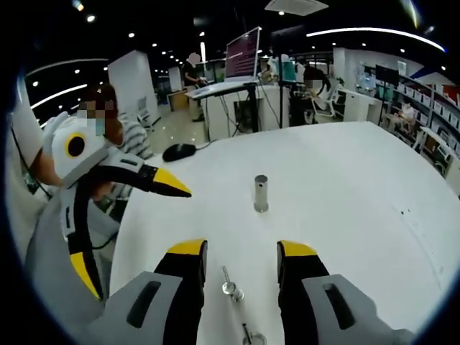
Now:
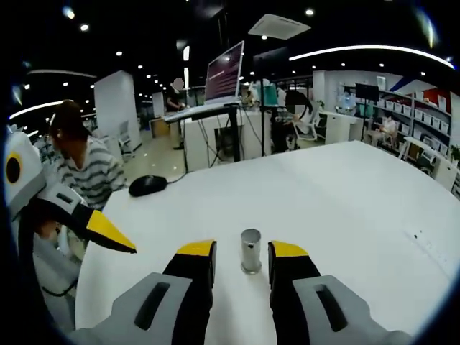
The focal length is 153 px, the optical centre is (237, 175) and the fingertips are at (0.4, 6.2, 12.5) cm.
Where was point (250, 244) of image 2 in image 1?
[260, 184]
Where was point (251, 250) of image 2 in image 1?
[261, 189]
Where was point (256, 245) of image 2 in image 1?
[265, 185]
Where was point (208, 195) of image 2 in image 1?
[231, 159]
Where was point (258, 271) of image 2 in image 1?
[266, 210]
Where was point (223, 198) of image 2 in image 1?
[243, 161]
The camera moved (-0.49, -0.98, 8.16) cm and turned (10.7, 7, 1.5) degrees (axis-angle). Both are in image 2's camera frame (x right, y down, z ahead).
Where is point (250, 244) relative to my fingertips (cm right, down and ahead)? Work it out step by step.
Match in image 1: (260, 184)
Lens distortion: too large to triangulate
Depth by eye ≈ 12.9 cm
Right of the camera ≈ 1.2 cm
Down from the camera ≈ 6.3 cm
From the fingertips = (right, down, depth) - fingertips = (1.2, 6.3, 12.9) - (0.4, 6.2, 12.5) = (0.8, 0.1, 0.4) cm
If I closed now, would that point be between the fingertips? yes
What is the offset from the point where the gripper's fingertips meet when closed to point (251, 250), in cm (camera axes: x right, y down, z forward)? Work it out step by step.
Match in image 1: (261, 189)
Lens distortion: too large to triangulate
Depth by eye ≈ 13.3 cm
Right of the camera ≈ 1.4 cm
Down from the camera ≈ 7.1 cm
From the fingertips = (right, down, depth) - fingertips = (1.4, 7.1, 13.3) - (0.4, 6.2, 12.5) = (1.0, 0.9, 0.8) cm
If I closed now, would that point be between the fingertips? maybe
